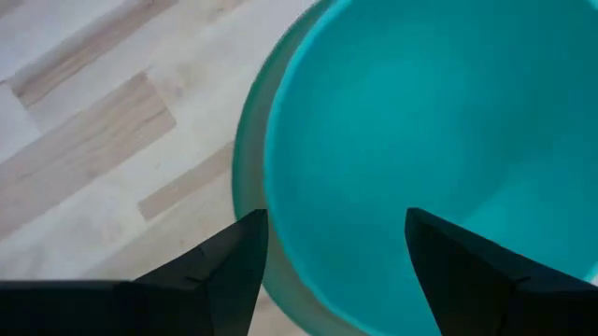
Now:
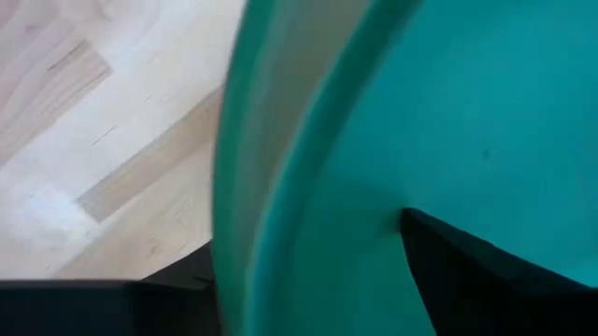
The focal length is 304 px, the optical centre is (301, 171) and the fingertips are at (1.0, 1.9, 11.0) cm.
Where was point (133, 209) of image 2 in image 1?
[173, 211]
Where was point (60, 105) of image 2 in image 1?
[142, 142]
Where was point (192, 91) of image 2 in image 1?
[221, 138]
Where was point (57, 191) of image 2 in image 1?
[127, 196]
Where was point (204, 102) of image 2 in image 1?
[226, 145]
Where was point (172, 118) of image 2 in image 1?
[208, 152]
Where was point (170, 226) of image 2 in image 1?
[194, 224]
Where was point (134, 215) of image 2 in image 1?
[172, 215]
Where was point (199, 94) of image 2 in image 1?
[225, 140]
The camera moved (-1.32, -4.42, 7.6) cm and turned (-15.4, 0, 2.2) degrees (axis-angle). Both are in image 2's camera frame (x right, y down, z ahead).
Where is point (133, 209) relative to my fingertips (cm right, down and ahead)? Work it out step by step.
In image 1: (173, 211)
Lens distortion: small
With the camera's turn undone = (173, 211) rotated by (15.4, 0, -2.2) degrees = (173, 134)
Parallax in y = 134 - 209 = -75 px
Pixels from centre = 134 - 171 = -37 px
Depth = (focal length · move down - pixels from centre · move ahead) / parallax = (304 · (-4.42) - (-37) · 7.6) / (-75) = (-1343.68 - (-281.2)) / (-75) = -1062.48 / (-75) = 14.2 cm
Right of the camera = (x - centre x) · depth / focal length = (133 - 301) · 14.2 / 304 = -7.8 cm
Down from the camera = (y - centre y) · depth / focal length = (209 - 171) · 14.2 / 304 = 1.8 cm
From the fingertips = (right, down, depth) - fingertips = (-7.8, 1.8, 14.2) - (1.0, 1.9, 11.0) = (-8.8, -0.1, 3.2) cm
Is that point where the fingertips would close? no
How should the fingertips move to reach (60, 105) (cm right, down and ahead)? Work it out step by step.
In image 1: (142, 142)
Lens distortion: small
With the camera's turn undone = (142, 142) rotated by (15.4, 0, -2.2) degrees = (129, 62)
Parallax in x = 129 - 60 = 69 px
Pixels from centre = 129 - 301 = -172 px
Depth = (focal length · move right - pixels from centre · move ahead) / parallax = (304 · (-1.32) - (-172) · 7.6) / 69 = (-401.28 - (-1307.2)) / 69 = 905.92 / 69 = 13.1 cm
Right of the camera ≈ -10.6 cm
Down from the camera ≈ -2.9 cm
From the fingertips = (right, down, depth) - fingertips = (-10.6, -2.9, 13.1) - (1.0, 1.9, 11.0) = (-11.6, -4.8, 2.1) cm
Is that point where the fingertips would close? no
